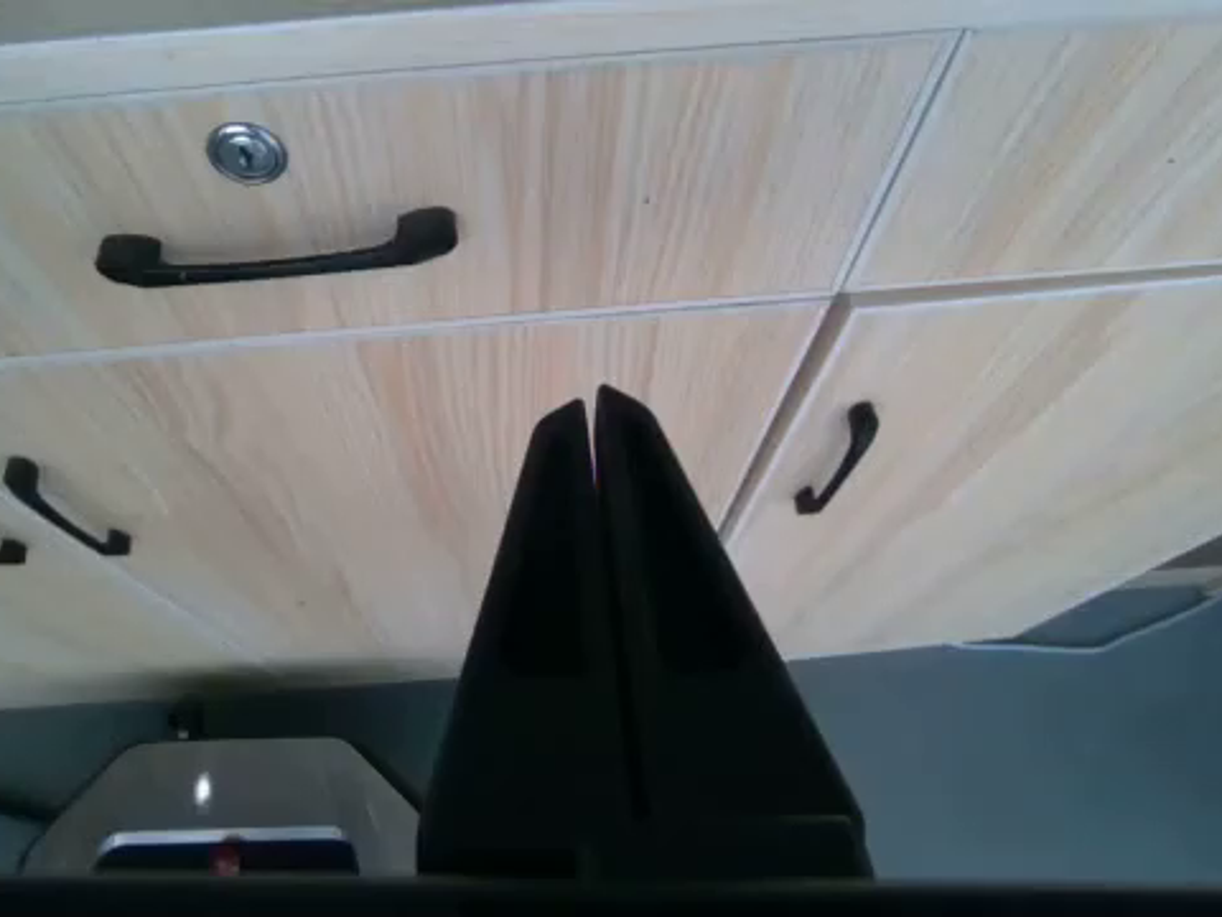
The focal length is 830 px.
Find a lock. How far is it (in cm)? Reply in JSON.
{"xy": [250, 154], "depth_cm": 25.7}
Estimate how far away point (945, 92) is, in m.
0.27
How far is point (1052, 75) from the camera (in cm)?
26.9
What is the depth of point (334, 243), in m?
0.30
